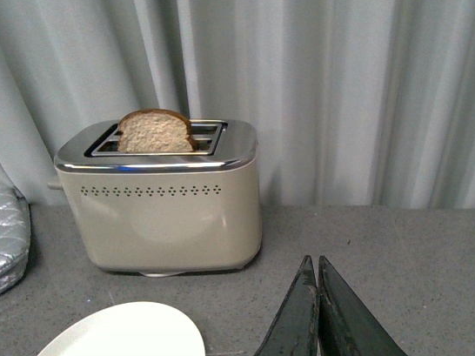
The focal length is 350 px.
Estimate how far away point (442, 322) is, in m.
0.424
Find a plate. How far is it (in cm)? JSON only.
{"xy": [136, 345], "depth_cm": 39.9}
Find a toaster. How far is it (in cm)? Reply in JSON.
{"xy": [165, 213], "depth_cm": 43.0}
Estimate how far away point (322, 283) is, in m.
0.086
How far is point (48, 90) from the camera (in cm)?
58.7
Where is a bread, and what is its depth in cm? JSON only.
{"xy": [151, 130], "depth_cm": 43.8}
